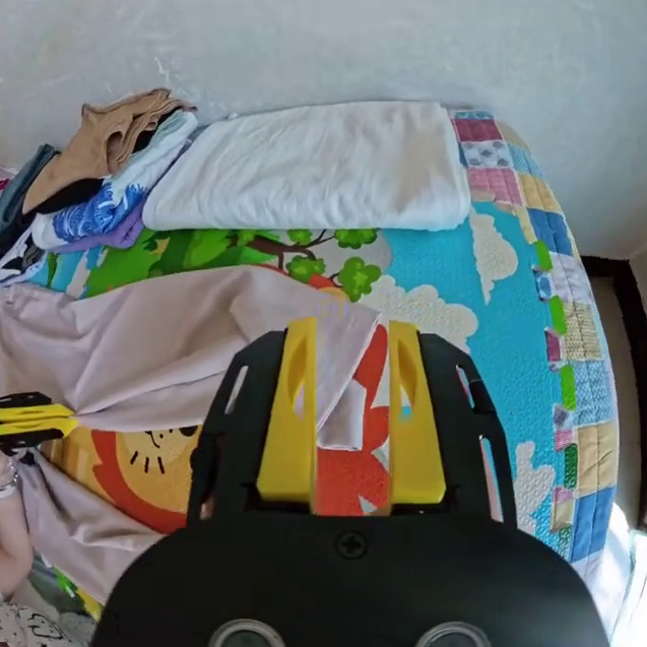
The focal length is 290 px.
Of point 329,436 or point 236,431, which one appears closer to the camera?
point 236,431

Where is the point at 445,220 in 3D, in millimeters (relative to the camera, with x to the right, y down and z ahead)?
(146, -126, 314)

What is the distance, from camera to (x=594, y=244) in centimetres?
83.2

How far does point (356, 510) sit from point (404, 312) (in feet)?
0.744

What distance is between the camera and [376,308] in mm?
339

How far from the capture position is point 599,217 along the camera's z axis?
27.60 inches

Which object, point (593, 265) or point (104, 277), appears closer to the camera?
point (104, 277)

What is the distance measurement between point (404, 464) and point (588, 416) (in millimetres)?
368

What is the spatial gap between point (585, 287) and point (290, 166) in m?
0.494

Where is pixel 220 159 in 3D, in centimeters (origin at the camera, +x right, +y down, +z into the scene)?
(-18.8, -28.8, 44.8)

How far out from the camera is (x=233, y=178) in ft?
1.348

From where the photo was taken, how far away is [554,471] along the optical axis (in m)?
0.214

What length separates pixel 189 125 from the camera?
521mm

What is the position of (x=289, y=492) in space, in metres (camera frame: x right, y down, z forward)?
(-0.009, 0.039, 0.060)

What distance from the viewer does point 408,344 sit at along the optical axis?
0.098m

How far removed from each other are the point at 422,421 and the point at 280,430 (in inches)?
1.51

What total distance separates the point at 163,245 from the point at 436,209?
46.5 centimetres

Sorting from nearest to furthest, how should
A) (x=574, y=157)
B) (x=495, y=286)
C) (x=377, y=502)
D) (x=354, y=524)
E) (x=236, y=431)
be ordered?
(x=354, y=524) < (x=236, y=431) < (x=377, y=502) < (x=495, y=286) < (x=574, y=157)

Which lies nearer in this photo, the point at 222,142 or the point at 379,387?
the point at 379,387

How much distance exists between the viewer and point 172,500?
29.1cm

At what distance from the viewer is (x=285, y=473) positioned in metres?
0.063

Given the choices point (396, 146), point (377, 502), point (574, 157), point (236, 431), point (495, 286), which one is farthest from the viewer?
point (574, 157)

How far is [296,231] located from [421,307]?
0.223 m
